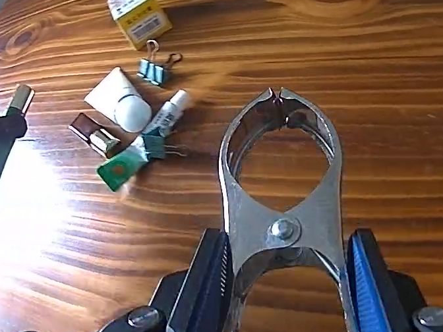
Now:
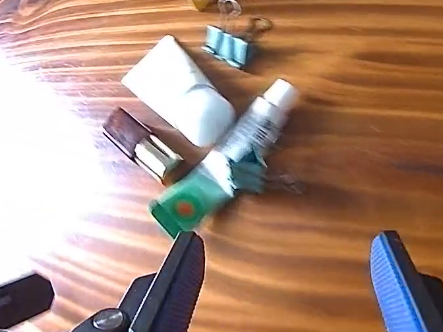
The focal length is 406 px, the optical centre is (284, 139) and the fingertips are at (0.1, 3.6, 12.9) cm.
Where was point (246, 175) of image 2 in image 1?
[154, 147]
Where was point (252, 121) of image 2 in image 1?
[161, 115]
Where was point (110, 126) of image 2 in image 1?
[74, 124]
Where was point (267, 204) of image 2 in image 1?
[168, 165]
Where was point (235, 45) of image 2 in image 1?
[156, 71]
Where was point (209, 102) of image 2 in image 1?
[135, 104]
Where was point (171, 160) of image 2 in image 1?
[112, 141]
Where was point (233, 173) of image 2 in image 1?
[146, 146]
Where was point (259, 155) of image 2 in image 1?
[163, 135]
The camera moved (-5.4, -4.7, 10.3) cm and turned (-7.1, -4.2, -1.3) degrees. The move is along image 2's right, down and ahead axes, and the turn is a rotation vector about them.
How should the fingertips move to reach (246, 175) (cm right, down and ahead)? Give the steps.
In image 1: (154, 147)
Lens distortion: small
With the camera's turn undone = (154, 147) rotated by (7.1, 4.2, 1.3) degrees = (186, 94)
Shift in y = 94 - 175 = -81 px
Pixels from centre = 94 - 139 = -45 px
Depth = (focal length * move down - pixels from centre * move ahead) / shift = (406 * (-4.7) - (-45) * 10.3) / (-81) = (-1908.2 - (-463.5)) / (-81) = -1444.7 / (-81) = 17.8 cm
Right of the camera = (x - centre x) * depth / focal length = (246 - 284) * 17.8 / 406 = -1.7 cm
Down from the camera = (y - centre y) * depth / focal length = (175 - 139) * 17.8 / 406 = 1.6 cm
From the fingertips = (right, down, depth) - fingertips = (-1.7, 1.6, 17.8) - (0.1, 3.6, 12.9) = (-1.8, -2.0, 4.9) cm
If I closed now, would that point be between the fingertips? no
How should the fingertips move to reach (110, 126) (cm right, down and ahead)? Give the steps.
In image 1: (74, 124)
Lens distortion: large, but it has little effect on this depth
With the camera's turn undone = (74, 124) rotated by (7.1, 4.2, 1.3) degrees = (109, 70)
Shift in y = 70 - 126 = -56 px
Pixels from centre = 70 - 139 = -69 px
Depth = (focal length * move down - pixels from centre * move ahead) / shift = (406 * (-4.7) - (-69) * 10.3) / (-56) = (-1908.2 - (-710.7)) / (-56) = -1197.5 / (-56) = 21.4 cm
Right of the camera ≈ -9.8 cm
Down from the camera ≈ -0.7 cm
From the fingertips = (right, down, depth) - fingertips = (-9.8, -0.7, 21.4) - (0.1, 3.6, 12.9) = (-9.9, -4.3, 8.5) cm
If I closed now, would that point be between the fingertips? no
